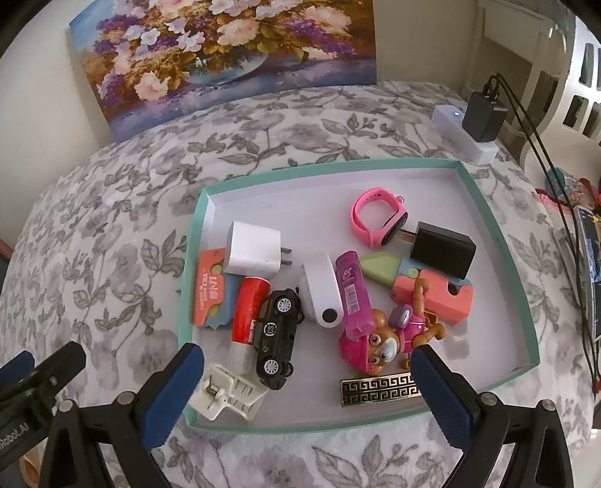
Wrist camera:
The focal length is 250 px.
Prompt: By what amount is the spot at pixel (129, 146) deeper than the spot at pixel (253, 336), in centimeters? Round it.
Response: 25 cm

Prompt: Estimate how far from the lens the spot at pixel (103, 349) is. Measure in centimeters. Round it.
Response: 20 cm

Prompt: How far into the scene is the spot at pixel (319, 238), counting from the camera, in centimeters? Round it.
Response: 23 cm

